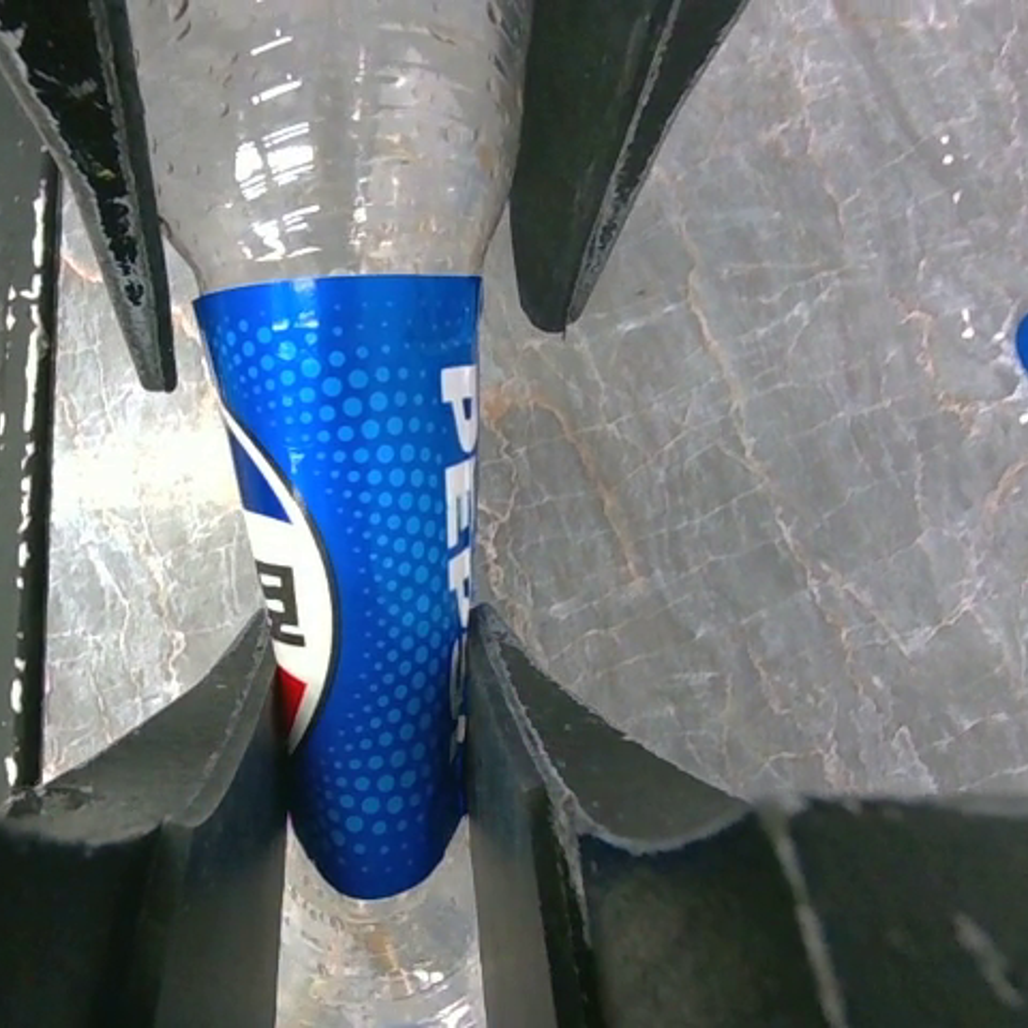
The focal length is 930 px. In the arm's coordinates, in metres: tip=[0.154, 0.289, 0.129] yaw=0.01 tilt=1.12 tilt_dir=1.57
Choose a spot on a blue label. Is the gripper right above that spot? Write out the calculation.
Blue label: at (339, 352)
Where the gripper would land: (379, 621)
Error right in the picture ~ -0.005 m
Error up in the picture ~ 0.024 m
Picture right, in the arm's axes = (cos(yaw), sin(yaw)) = (cos(0.01), sin(0.01)) = (1.000, 0.010)
Picture up, in the arm's axes = (-sin(yaw), cos(yaw)) = (-0.010, 1.000)
Move = error right * picture right + error up * picture up = -0.005 * (1.000, 0.010) + 0.024 * (-0.010, 1.000) = (-0.005, 0.024) m
Target = tip + move = (0.154, 0.289) + (-0.005, 0.024) = (0.149, 0.313) m
Distance to move = sqrt((-0.005)**2 + 0.024**2) = 0.025 m
Lined up (within 0.02 m)? 0.025 >= 0.02, so no
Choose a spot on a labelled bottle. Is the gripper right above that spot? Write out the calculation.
Labelled bottle: at (335, 106)
Where the gripper would land: (379, 621)
Error right in the picture ~ -0.005 m
Error up in the picture ~ 0.050 m
Picture right, in the arm's axes = (cos(yaw), sin(yaw)) = (cos(0.01), sin(0.01)) = (1.000, 0.010)
Picture up, in the arm's axes = (-sin(yaw), cos(yaw)) = (-0.010, 1.000)
Move = error right * picture right + error up * picture up = -0.005 * (1.000, 0.010) + 0.050 * (-0.010, 1.000) = (-0.005, 0.050) m
Target = tip + move = (0.154, 0.289) + (-0.005, 0.050) = (0.149, 0.339) m
Distance to move = sqrt((-0.005)**2 + 0.050**2) = 0.050 m
Lined up (within 0.02 m)? 0.050 >= 0.02, so no
